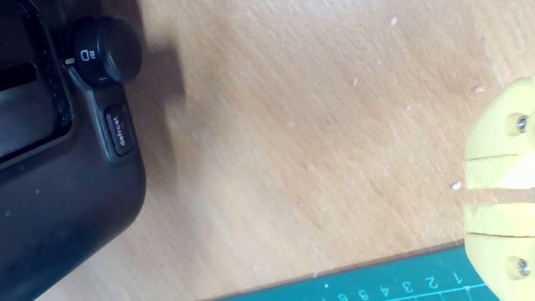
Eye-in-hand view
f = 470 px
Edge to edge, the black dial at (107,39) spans 0.038 m.
